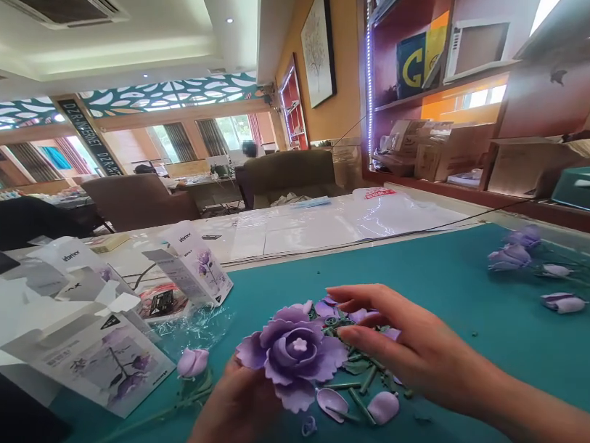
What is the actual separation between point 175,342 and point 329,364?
0.343 metres

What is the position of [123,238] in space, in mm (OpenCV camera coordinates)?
(-873, 117, 1157)

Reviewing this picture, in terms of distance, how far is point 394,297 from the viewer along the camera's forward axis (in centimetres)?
18.3

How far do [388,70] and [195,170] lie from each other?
7523 millimetres

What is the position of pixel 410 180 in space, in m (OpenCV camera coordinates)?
(0.565, -0.265, 1.140)

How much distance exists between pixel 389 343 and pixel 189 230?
1.387 ft

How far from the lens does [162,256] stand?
0.411 metres

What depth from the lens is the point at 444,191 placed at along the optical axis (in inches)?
37.84

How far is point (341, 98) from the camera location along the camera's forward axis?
202.2cm

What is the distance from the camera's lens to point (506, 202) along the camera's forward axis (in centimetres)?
70.1

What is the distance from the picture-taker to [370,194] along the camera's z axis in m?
1.134

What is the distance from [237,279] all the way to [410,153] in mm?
1139

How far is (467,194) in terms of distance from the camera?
854 mm

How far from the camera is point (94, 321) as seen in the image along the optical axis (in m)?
0.259

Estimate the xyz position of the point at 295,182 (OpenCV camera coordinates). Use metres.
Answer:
(0.003, -0.419, 1.908)

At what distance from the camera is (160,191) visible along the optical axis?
3.054 metres
